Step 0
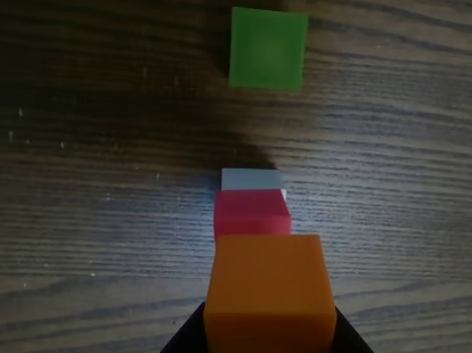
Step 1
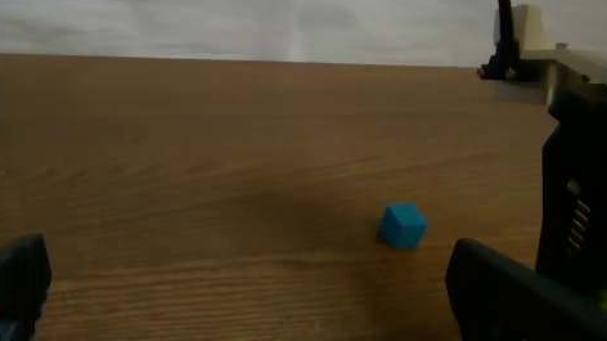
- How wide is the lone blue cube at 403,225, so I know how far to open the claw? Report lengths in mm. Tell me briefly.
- I'd estimate 39 mm.
